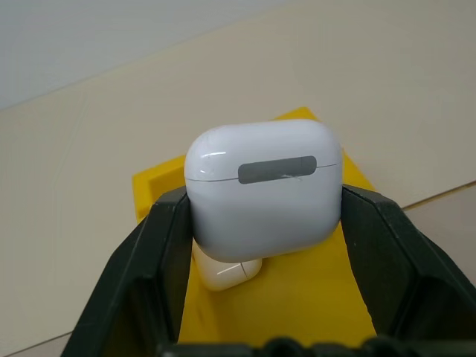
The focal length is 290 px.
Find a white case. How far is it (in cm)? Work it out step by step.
Pixel: (261, 186)
Endpoints: (188, 198), (341, 183)
Size in the image = √((341 − 188)² + (198 − 183)²) = 154 px
Physical size ≈ 4.8 cm
Depth = focal length × physical size ÷ size in the image = 290 × 4.8 ÷ 154 = 9.0 cm
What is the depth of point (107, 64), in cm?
45.0
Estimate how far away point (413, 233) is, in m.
0.067
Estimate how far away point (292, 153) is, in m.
0.086
